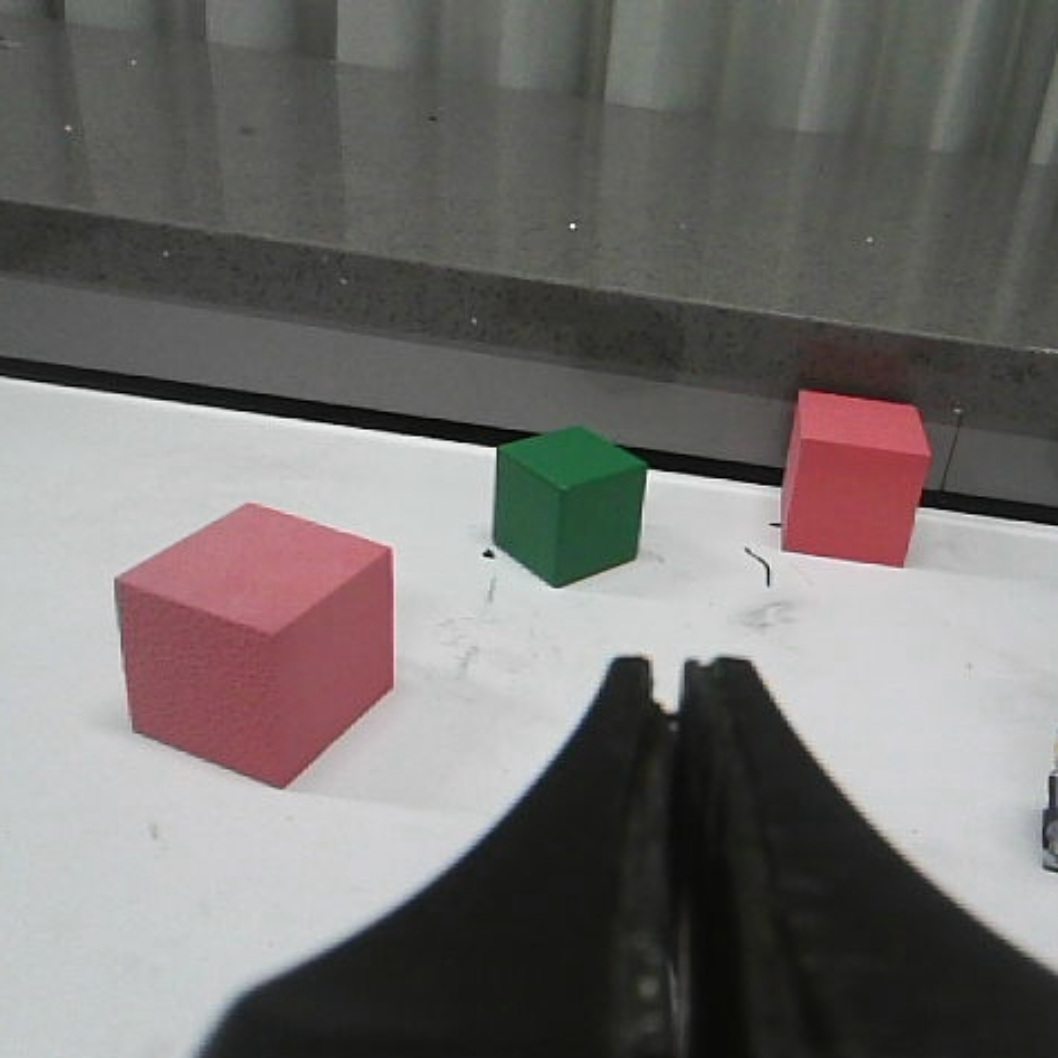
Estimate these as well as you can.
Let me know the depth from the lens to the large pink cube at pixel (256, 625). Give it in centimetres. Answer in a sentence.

The camera depth at the large pink cube at pixel (256, 625) is 32.1cm.

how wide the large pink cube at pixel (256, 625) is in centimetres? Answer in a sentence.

The real width of the large pink cube at pixel (256, 625) is roughly 9.2cm.

